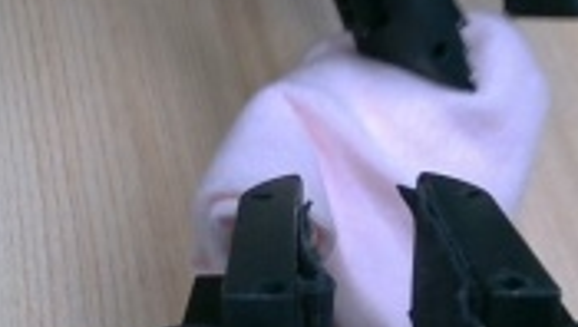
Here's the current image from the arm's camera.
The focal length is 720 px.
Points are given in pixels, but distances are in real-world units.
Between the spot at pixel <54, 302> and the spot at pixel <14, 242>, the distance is 0.6 in.
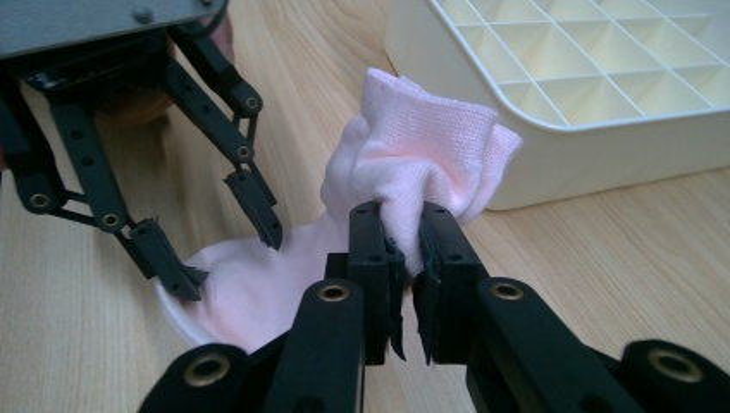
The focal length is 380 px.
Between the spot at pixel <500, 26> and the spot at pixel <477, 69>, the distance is 4.4 in.
